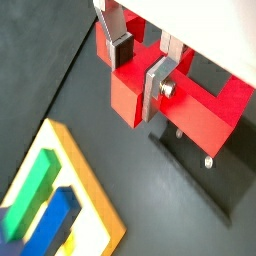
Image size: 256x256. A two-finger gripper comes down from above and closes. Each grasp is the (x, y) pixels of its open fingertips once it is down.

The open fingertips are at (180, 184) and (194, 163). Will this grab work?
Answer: Yes

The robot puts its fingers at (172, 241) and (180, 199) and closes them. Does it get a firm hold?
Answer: No

